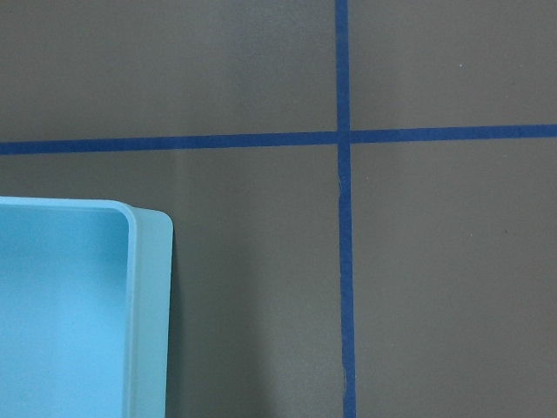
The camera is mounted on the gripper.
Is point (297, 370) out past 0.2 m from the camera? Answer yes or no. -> Yes
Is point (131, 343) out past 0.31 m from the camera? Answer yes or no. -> No
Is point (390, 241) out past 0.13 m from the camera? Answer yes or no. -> Yes
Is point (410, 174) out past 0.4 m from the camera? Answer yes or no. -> No
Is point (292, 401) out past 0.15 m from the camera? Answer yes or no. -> Yes
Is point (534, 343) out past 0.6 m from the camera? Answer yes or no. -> No
